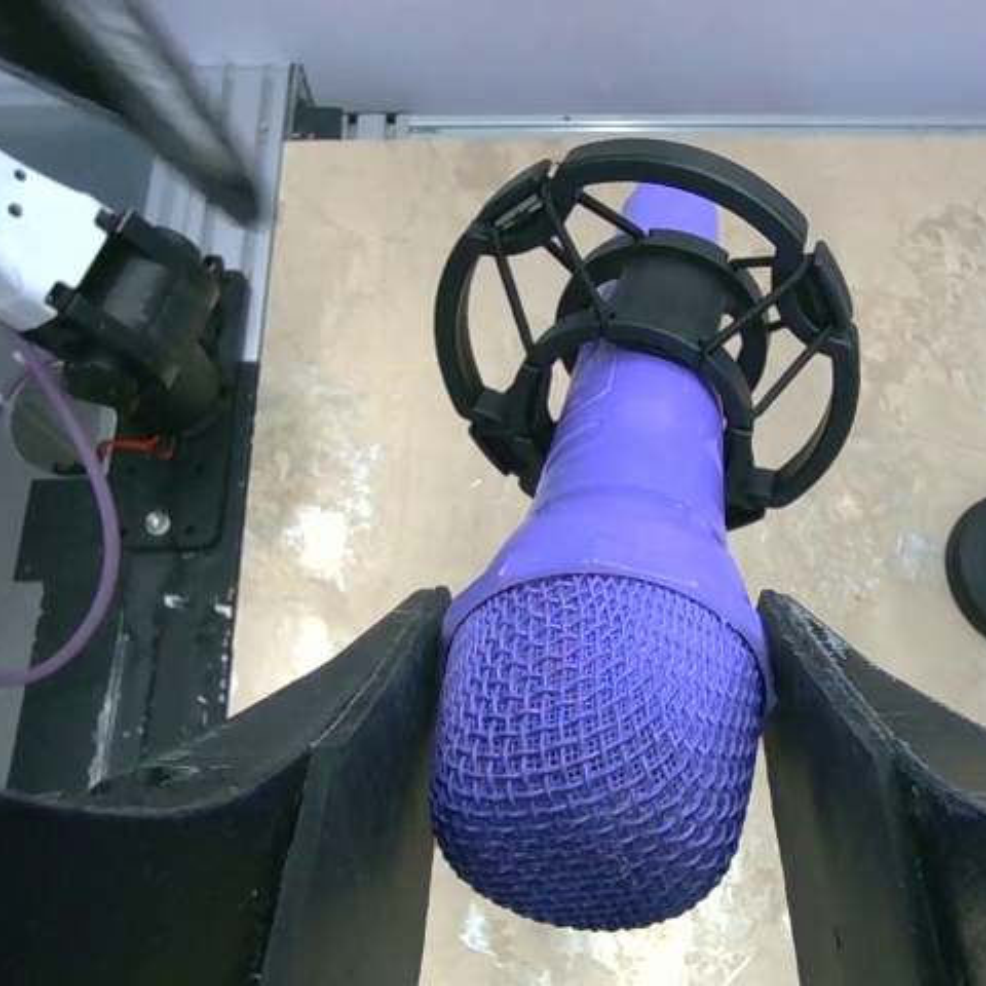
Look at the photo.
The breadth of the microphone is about 0.044 meters.
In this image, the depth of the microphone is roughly 0.106 meters.
